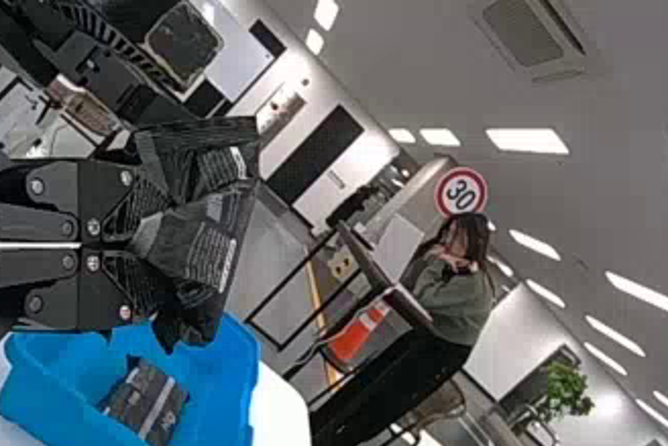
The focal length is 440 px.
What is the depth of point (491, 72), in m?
3.64
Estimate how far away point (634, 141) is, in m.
2.96
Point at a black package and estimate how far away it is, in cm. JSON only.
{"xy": [145, 402], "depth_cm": 45.7}
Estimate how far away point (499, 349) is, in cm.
658.3
